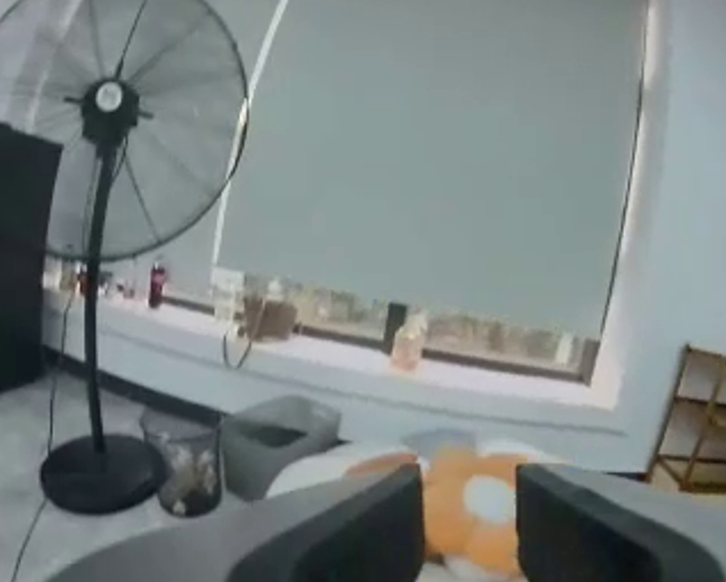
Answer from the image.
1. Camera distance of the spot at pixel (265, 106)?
I'd estimate 58.3 inches.
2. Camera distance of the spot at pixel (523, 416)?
I'd estimate 43.3 inches.
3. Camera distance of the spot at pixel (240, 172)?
I'd estimate 59.4 inches.
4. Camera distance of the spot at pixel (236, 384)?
I'd estimate 51.1 inches.
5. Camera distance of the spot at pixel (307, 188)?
I'd estimate 57.2 inches.
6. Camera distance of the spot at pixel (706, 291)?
I'd estimate 37.3 inches.
